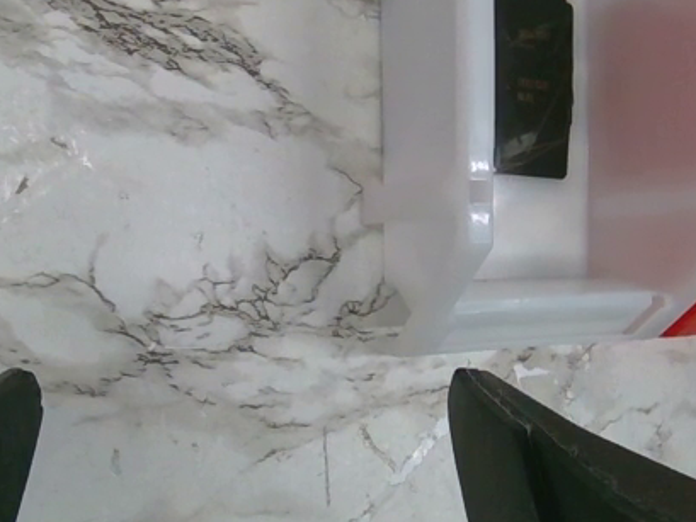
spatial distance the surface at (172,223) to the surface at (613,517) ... 21.2 centimetres
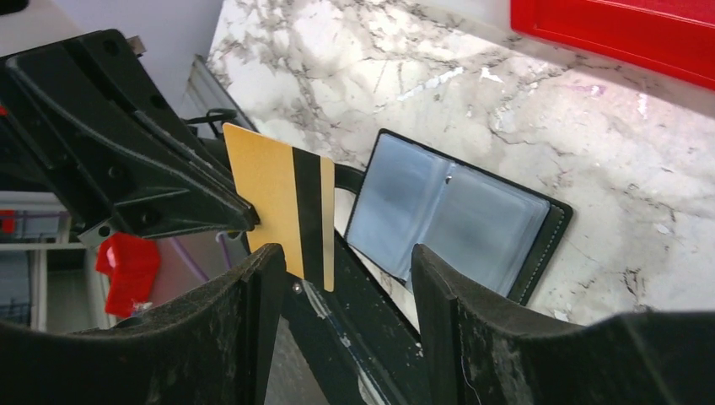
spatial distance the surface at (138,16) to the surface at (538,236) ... 63.2 centimetres
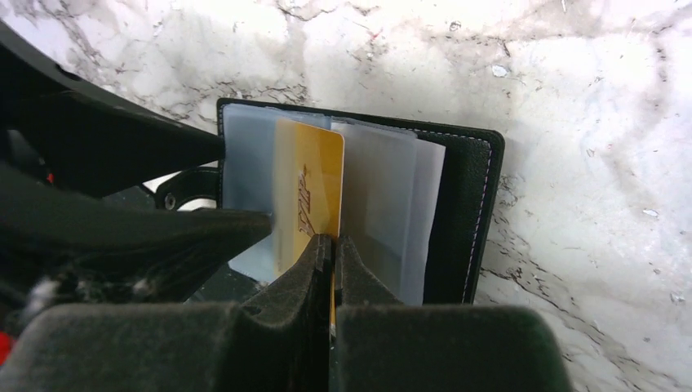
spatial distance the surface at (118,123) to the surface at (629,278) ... 20.5 centimetres
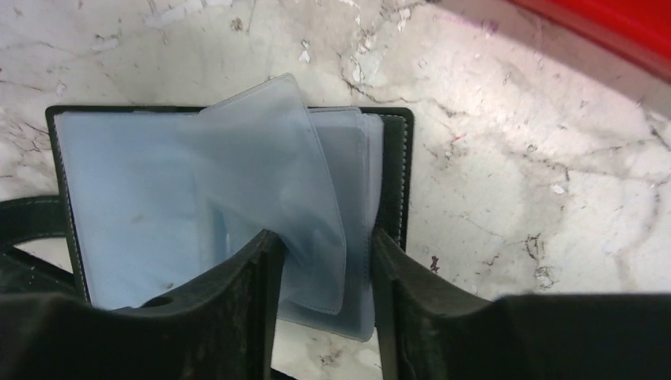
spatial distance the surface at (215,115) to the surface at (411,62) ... 8.4 centimetres
